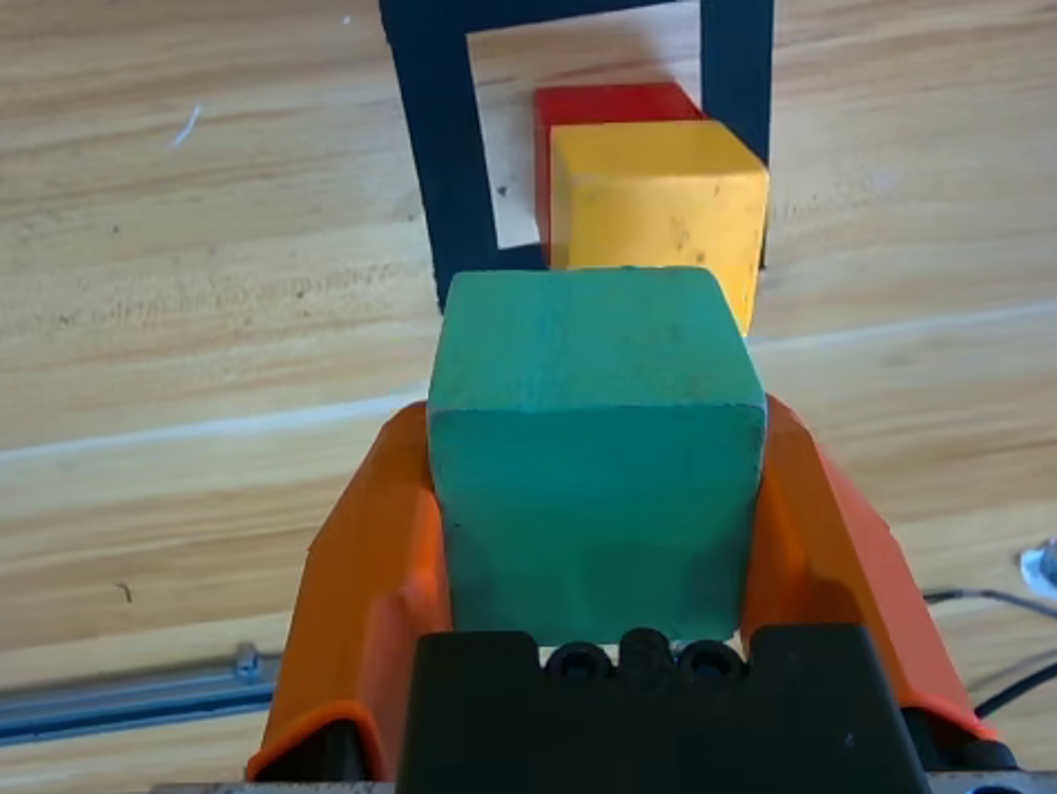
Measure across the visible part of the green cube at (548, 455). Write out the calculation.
Actual size ≈ 4.2 cm
Edges: (430, 459), (762, 450)
Size in the image = √((762 - 430)² + (459 - 450)²) = 332 px
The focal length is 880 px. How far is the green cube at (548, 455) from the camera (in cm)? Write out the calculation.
Distance = focal length · actual size / size in the image = 880 · 4.2 / 332 = 11.1 cm
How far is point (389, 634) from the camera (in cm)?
9.6
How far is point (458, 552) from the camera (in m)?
0.120
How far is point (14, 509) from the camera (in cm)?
30.4
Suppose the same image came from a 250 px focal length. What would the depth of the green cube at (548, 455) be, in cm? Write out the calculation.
Distance = focal length · actual size / size in the image = 250 · 4.2 / 332 = 3.2 cm
